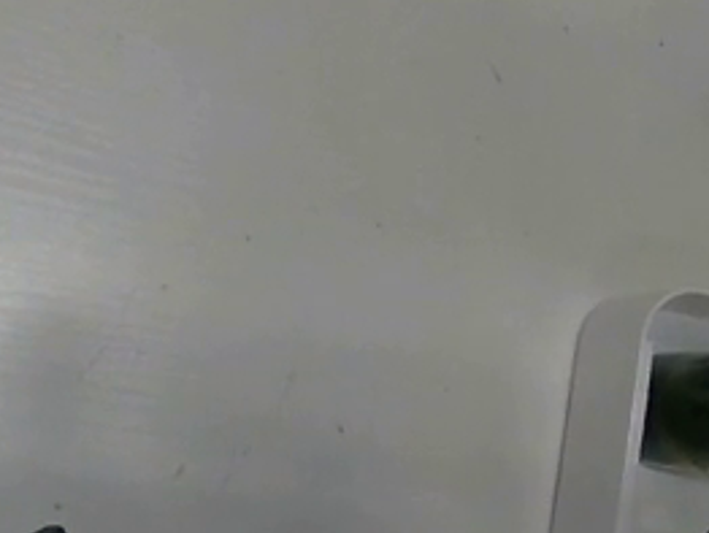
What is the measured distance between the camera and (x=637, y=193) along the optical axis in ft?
1.21

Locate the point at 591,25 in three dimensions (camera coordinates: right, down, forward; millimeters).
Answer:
(81, -81, 371)

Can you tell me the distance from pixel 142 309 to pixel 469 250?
106mm

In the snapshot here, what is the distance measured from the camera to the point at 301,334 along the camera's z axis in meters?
0.33

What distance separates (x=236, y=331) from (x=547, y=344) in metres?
0.10

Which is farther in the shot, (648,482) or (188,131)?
(648,482)

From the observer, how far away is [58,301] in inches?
12.29

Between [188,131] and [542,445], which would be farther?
[542,445]

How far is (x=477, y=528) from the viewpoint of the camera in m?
0.34

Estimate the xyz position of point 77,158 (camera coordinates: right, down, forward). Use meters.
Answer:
(-0.079, -0.030, 0.318)

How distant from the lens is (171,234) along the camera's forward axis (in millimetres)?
323

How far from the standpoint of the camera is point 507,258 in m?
0.35

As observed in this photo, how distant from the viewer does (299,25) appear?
0.34 m

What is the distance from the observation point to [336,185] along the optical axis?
339mm

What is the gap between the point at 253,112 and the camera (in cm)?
33.4

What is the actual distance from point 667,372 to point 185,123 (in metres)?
0.17

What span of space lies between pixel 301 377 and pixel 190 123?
8.3 centimetres

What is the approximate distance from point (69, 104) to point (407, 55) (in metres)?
0.10

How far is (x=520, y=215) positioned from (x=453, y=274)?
3.2cm

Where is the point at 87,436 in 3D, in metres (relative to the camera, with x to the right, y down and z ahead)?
(-0.077, 0.050, 0.310)
